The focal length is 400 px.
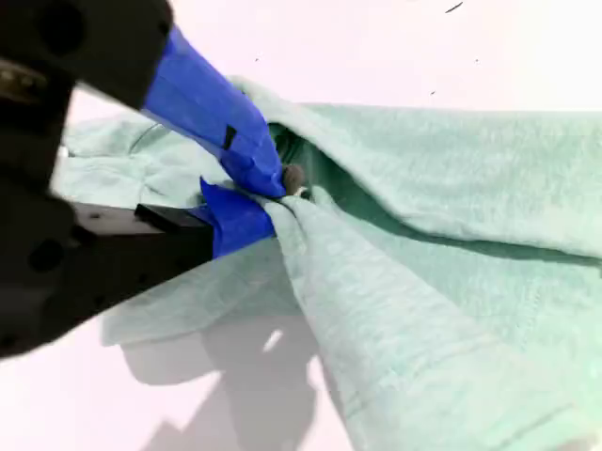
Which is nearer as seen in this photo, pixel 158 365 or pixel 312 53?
pixel 158 365

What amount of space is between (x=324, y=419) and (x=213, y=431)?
46 millimetres

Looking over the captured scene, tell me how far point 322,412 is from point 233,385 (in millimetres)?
41

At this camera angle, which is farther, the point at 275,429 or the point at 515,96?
the point at 515,96

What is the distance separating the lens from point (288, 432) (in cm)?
15.3

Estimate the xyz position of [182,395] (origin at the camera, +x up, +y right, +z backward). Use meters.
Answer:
(-0.084, -0.060, -0.178)

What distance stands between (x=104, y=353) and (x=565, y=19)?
0.317 meters

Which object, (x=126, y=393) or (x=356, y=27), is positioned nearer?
(x=126, y=393)

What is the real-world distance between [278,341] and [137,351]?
0.073 metres

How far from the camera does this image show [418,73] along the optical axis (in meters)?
0.251

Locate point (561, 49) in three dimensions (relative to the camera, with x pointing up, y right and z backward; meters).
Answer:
(0.100, 0.129, -0.224)

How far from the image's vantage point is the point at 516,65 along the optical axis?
228 millimetres

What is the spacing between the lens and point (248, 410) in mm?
163

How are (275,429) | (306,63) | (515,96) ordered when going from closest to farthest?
1. (275,429)
2. (515,96)
3. (306,63)

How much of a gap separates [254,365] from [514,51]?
23.0 centimetres

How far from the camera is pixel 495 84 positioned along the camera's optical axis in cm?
22.4

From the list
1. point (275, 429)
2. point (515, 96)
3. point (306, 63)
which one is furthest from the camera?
point (306, 63)

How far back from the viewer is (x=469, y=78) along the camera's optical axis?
23.3 centimetres

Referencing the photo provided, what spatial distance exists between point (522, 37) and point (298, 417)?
0.817 ft

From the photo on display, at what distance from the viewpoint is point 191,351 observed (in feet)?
0.603

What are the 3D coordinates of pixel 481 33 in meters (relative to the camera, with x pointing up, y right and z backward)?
(0.125, 0.098, -0.254)

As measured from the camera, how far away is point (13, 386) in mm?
211

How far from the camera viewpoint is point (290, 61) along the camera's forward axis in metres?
0.307
